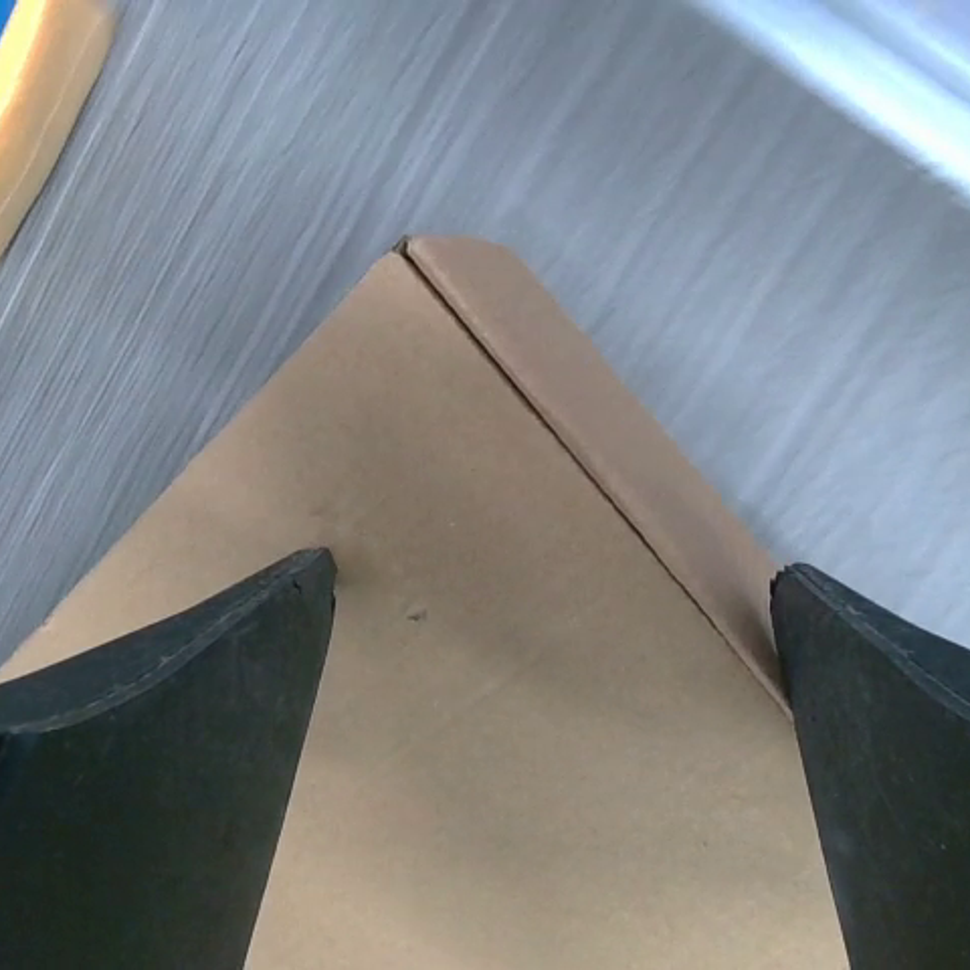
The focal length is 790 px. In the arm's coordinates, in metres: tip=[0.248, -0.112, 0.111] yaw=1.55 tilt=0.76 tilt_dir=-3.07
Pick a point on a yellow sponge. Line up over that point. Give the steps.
Yellow sponge: at (55, 41)
Going straight down, the gripper lands at: (548, 579)
Gap right in the image ~ -0.143 m
Gap up in the image ~ 0.129 m
Image right, in the arm's axes = (cos(yaw), sin(yaw)) = (cos(1.55), sin(1.55)) = (0.021, 1.000)
Image up, in the arm's axes = (-sin(yaw), cos(yaw)) = (-1.000, 0.021)
Move = gap right * image right + gap up * image up = -0.143 * (0.021, 1.000) + 0.129 * (-1.000, 0.021) = (-0.132, -0.140) m
New position = tip + move = (0.248, -0.112) + (-0.132, -0.140) = (0.116, -0.252) m
Distance to move = sqrt((-0.132)**2 + (-0.140)**2) = 0.192 m
Lined up to begin with (within 0.02 m)? 0.192 >= 0.02, so no
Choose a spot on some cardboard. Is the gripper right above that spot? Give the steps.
Cardboard: at (552, 777)
Going straight down, the gripper lands at: (548, 579)
Gap right in the image ~ 0.001 m
Gap up in the image ~ -0.039 m
Image right, in the arm's axes = (cos(yaw), sin(yaw)) = (cos(1.55), sin(1.55)) = (0.021, 1.000)
Image up, in the arm's axes = (-sin(yaw), cos(yaw)) = (-1.000, 0.021)
Move = gap right * image right + gap up * image up = 0.001 * (0.021, 1.000) + (-0.039) * (-1.000, 0.021) = (0.039, 0.000) m
New position = tip + move = (0.248, -0.112) + (0.039, 0.000) = (0.287, -0.112) m
Distance to move = sqrt(0.039**2 + 0.000**2) = 0.039 m
Lined up (within 0.02 m)? 0.039 >= 0.02, so no
